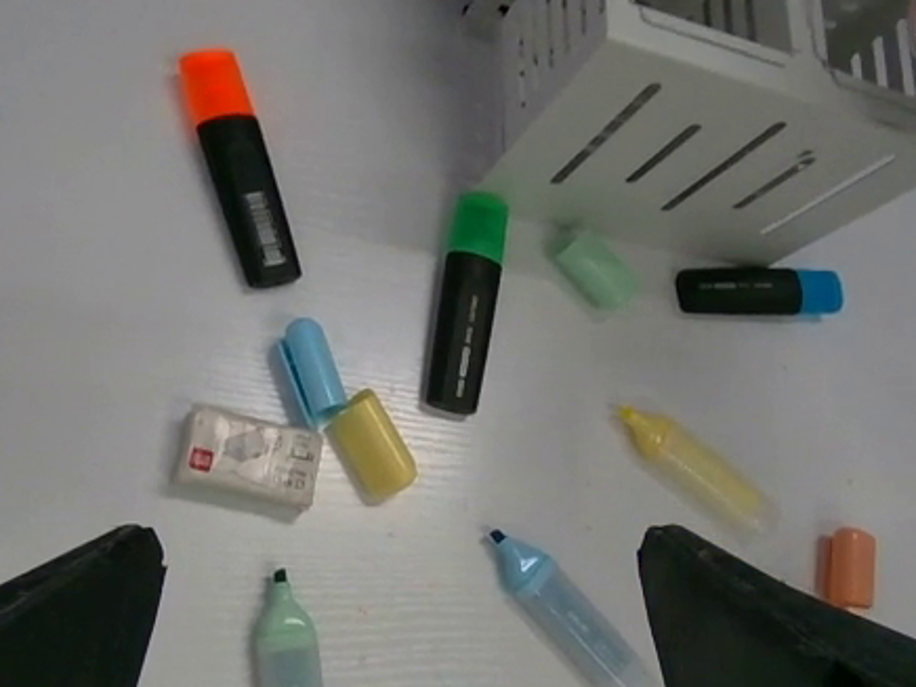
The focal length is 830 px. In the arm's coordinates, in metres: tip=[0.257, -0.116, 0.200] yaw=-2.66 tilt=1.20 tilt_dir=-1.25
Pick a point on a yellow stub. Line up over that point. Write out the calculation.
Yellow stub: pixel (366, 438)
Going straight down, the gripper lands at: (234, 621)
Offset right in the image ≈ 0.047 m
Offset up in the image ≈ 0.075 m
Image right, in the arm's axes = (cos(yaw), sin(yaw)) = (cos(-2.66), sin(-2.66)) = (-0.886, -0.463)
Image up, in the arm's axes = (-sin(yaw), cos(yaw)) = (0.463, -0.886)
Move = offset right * image right + offset up * image up = 0.047 * (-0.886, -0.463) + 0.075 * (0.463, -0.886) = (-0.007, -0.088) m
Goal = tip + move = (0.257, -0.116) + (-0.007, -0.088) = (0.250, -0.204) m
Distance to move = sqrt((-0.007)^2 + (-0.088)^2) = 0.088 m
Lined up already (within 0.02 m)? 0.088 >= 0.02, so no
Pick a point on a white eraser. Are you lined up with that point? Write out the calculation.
White eraser: pixel (244, 454)
Going straight down, the gripper lands at: (234, 621)
Offset right in the image ≈ -0.002 m
Offset up in the image ≈ 0.063 m
Image right, in the arm's axes = (cos(yaw), sin(yaw)) = (cos(-2.66), sin(-2.66)) = (-0.886, -0.463)
Image up, in the arm's axes = (-sin(yaw), cos(yaw)) = (0.463, -0.886)
Move = offset right * image right + offset up * image up = -0.002 * (-0.886, -0.463) + 0.063 * (0.463, -0.886) = (0.031, -0.055) m
Goal = tip + move = (0.257, -0.116) + (0.031, -0.055) = (0.288, -0.171) m
Distance to move = sqrt(0.031^2 + (-0.055)^2) = 0.063 m
Lined up (within 0.02 m)? 0.063 >= 0.02, so no
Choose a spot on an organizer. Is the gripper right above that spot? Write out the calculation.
Organizer: pixel (721, 97)
Going straight down, the gripper lands at: (234, 621)
Offset right in the image ≈ 0.156 m
Offset up in the image ≈ 0.193 m
Image right, in the arm's axes = (cos(yaw), sin(yaw)) = (cos(-2.66), sin(-2.66)) = (-0.886, -0.463)
Image up, in the arm's axes = (-sin(yaw), cos(yaw)) = (0.463, -0.886)
Move = offset right * image right + offset up * image up = 0.156 * (-0.886, -0.463) + 0.193 * (0.463, -0.886) = (-0.049, -0.243) m
Goal = tip + move = (0.257, -0.116) + (-0.049, -0.243) = (0.208, -0.359) m
Distance to move = sqrt((-0.049)^2 + (-0.243)^2) = 0.248 m
Lined up (within 0.02 m)? 0.248 >= 0.02, so no
